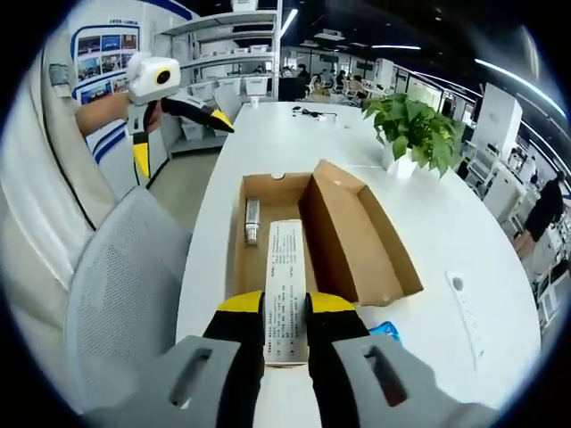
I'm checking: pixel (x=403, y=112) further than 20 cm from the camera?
Yes.
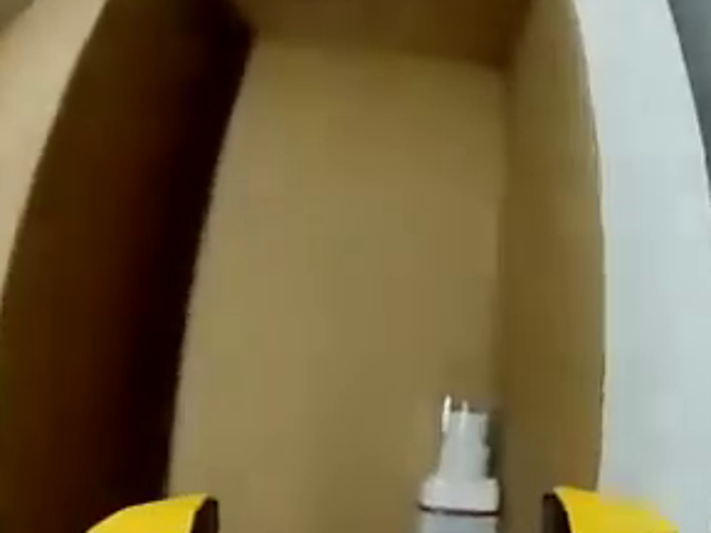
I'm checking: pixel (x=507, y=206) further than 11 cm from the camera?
Yes.
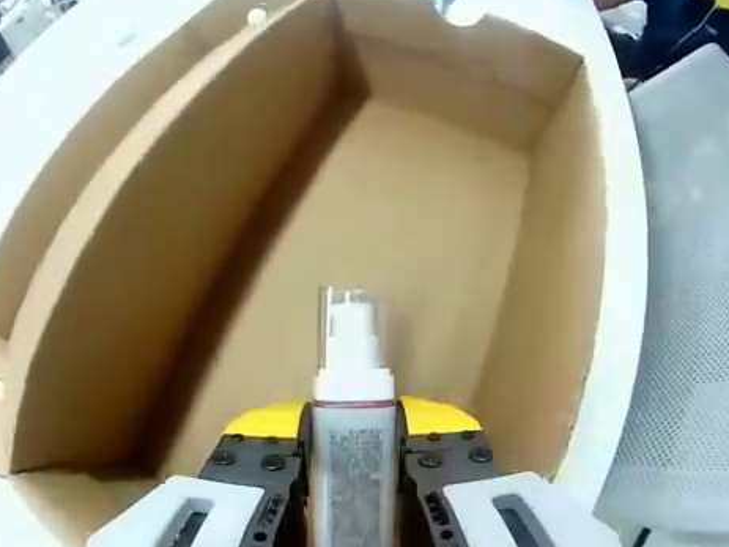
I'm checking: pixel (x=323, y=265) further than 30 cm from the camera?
No.
